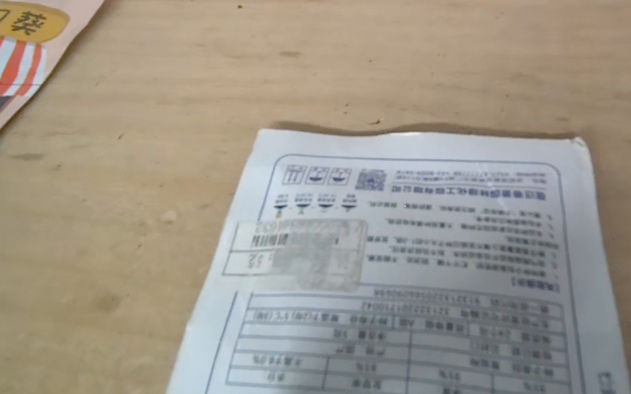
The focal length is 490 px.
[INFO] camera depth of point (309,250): 0.136 m
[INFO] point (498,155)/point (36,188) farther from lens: point (36,188)
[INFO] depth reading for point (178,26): 0.219 m
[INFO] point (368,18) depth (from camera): 0.196 m
